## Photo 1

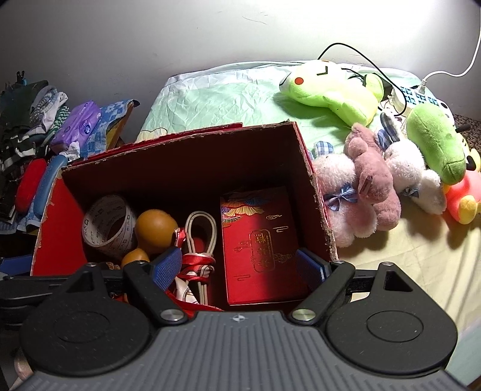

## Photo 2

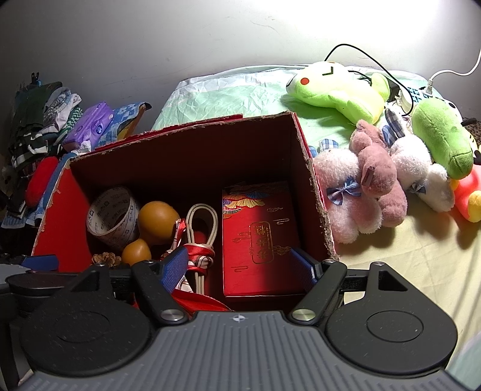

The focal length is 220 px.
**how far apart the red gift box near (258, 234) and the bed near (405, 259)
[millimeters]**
196 millimetres

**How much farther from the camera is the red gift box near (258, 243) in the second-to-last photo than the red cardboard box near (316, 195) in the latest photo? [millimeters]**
82 millimetres

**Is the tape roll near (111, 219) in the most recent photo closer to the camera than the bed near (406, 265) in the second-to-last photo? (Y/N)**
N

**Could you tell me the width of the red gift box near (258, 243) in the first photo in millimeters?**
79 millimetres

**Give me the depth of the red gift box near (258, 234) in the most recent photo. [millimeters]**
229 millimetres

